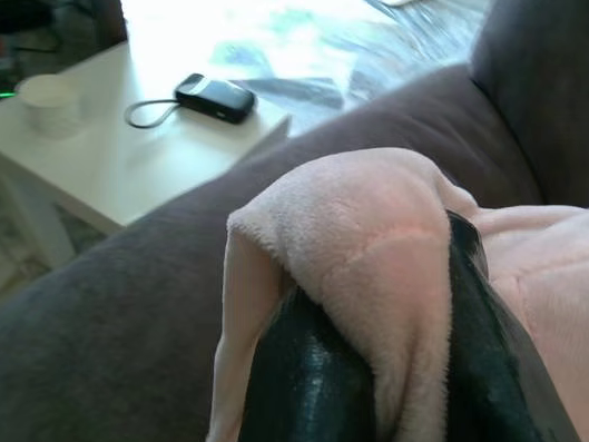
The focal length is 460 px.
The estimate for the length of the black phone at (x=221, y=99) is 124mm.
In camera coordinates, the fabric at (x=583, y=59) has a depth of 450mm.
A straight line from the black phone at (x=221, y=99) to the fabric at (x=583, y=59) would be 520mm long.
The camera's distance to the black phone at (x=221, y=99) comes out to 730mm.
